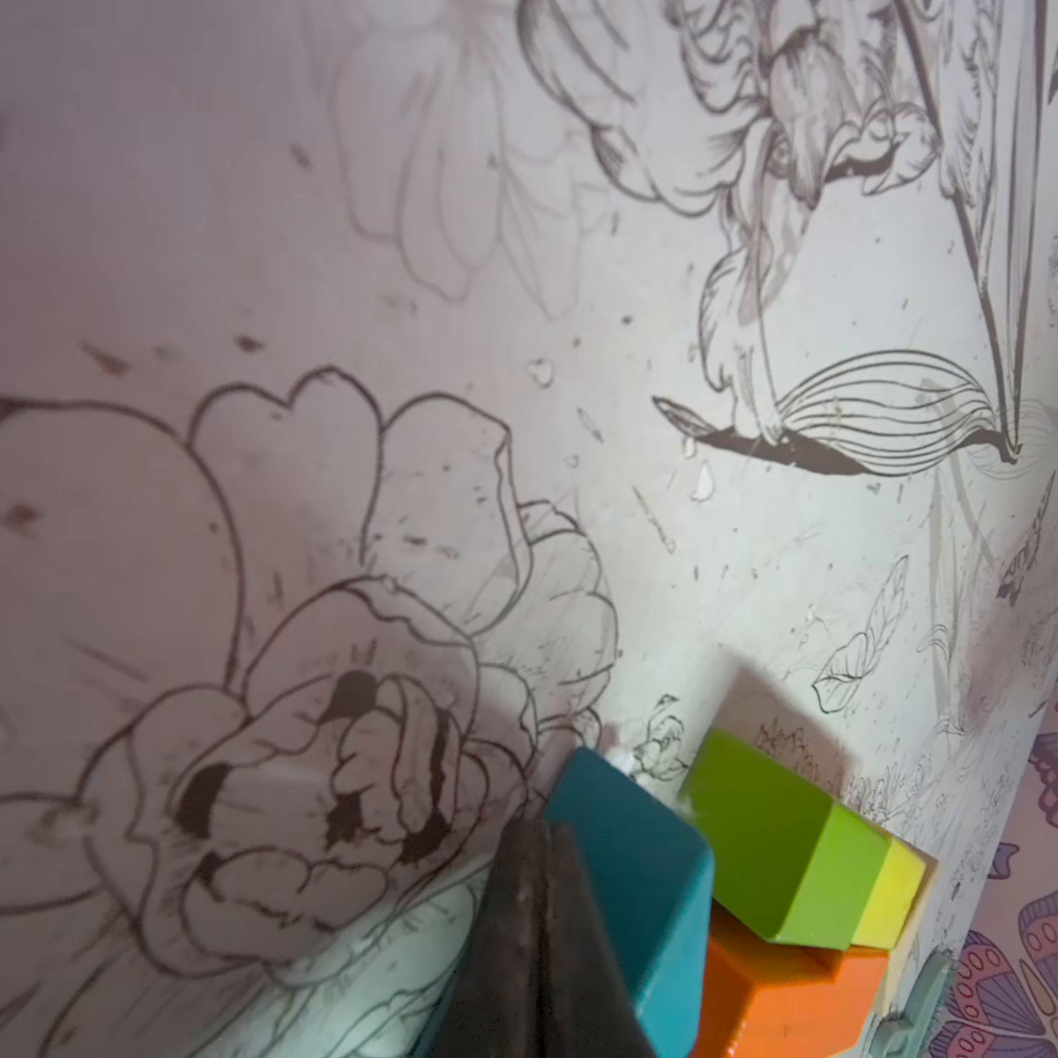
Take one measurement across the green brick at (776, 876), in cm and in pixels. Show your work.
Real span ≈ 3.0 cm
Edges: (745, 924), (829, 796)
Span in the image = √((829 - 745)² + (924 - 796)²) = 153 px
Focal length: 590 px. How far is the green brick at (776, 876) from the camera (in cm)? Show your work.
Depth = focal length · real span / span in the image = 590 · 3.0 / 153 = 11.6 cm
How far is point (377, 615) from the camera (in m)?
0.077
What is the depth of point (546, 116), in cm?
7.7
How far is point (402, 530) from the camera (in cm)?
7.7
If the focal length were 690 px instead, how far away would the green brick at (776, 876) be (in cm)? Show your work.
Depth = focal length · real span / span in the image = 690 · 3.0 / 153 = 13.5 cm
